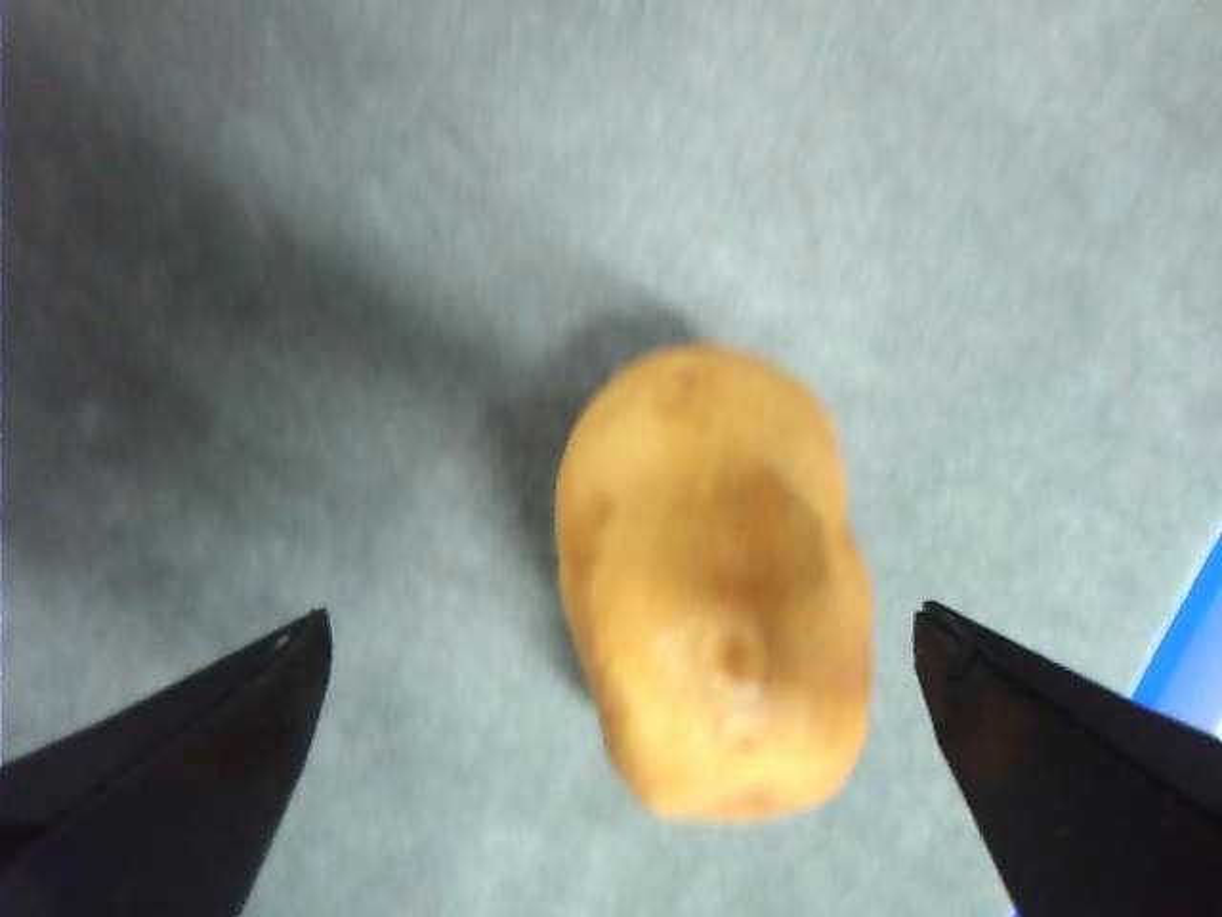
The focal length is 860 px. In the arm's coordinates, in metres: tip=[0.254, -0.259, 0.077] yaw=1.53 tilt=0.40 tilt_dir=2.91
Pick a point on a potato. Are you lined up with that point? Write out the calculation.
Potato: at (716, 583)
Where the gripper would land: (617, 617)
Error right in the picture ≈ 0.017 m
Error up in the picture ≈ 0.006 m
Picture right, in the arm's axes = (cos(yaw), sin(yaw)) = (cos(1.53), sin(1.53)) = (0.041, 0.999)
Picture up, in the arm's axes = (-sin(yaw), cos(yaw)) = (-0.999, 0.041)
Move = error right · picture right + error up · picture up = 0.017 · (0.041, 0.999) + 0.006 · (-0.999, 0.041) = (-0.005, 0.017) m
Target = tip + move = (0.254, -0.259) + (-0.005, 0.017) = (0.249, -0.242) m
Length of the move = √((-0.005)² + 0.017²) = 0.018 m
Lined up (within 0.02 m)? 0.018 < 0.02, so yes
